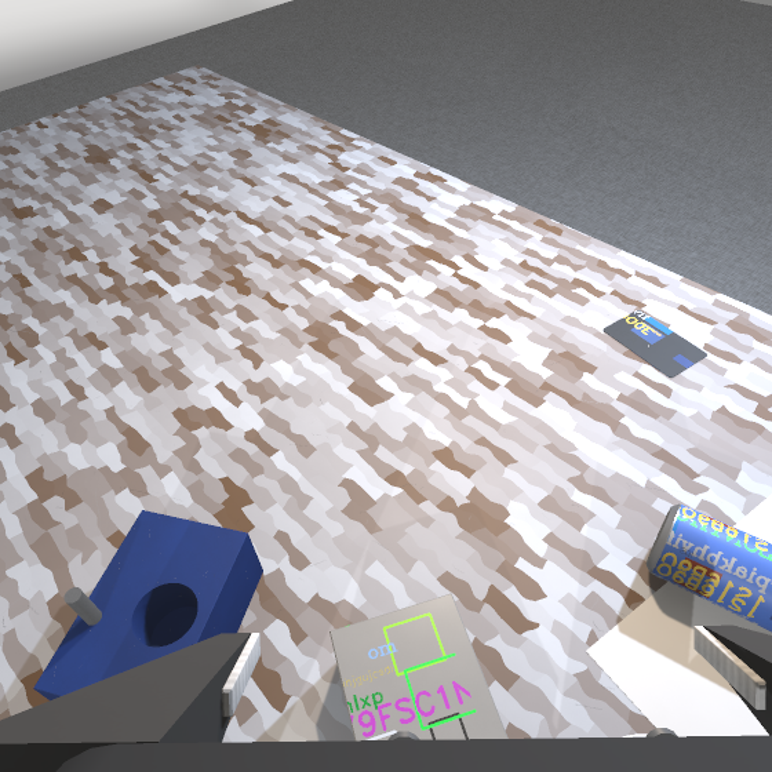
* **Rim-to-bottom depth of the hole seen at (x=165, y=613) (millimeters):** 36 millimetres
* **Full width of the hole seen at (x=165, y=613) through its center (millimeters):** 41 millimetres
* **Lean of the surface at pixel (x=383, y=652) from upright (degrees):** 90 deg
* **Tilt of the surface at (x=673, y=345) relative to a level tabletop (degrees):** 0 deg
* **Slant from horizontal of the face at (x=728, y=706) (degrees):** 0 deg
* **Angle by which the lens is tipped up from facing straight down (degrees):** 44 deg
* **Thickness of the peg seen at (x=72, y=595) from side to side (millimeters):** 10 millimetres
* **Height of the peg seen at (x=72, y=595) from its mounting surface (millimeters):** 32 millimetres
